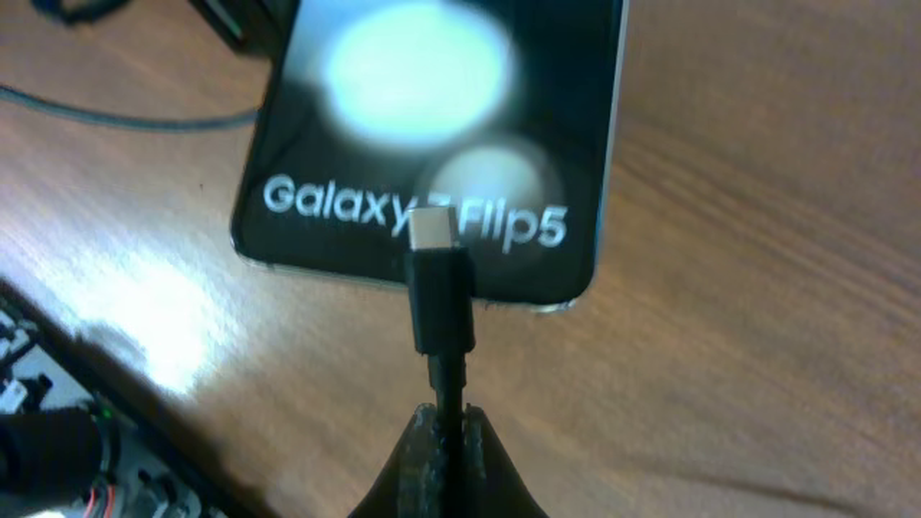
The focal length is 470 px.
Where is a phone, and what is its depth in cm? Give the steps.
Pixel: (442, 98)
Endpoints: (262, 111), (608, 157)
Span in pixels = √((608 − 262)² + (157 − 111)²) = 349 px
Actual span ≈ 7.1 cm
Distance = focal length × actual span / span in pixels = 470 × 7.1 / 349 = 9.6 cm
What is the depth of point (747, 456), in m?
0.27
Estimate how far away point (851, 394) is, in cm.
26.6
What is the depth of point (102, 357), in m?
0.36
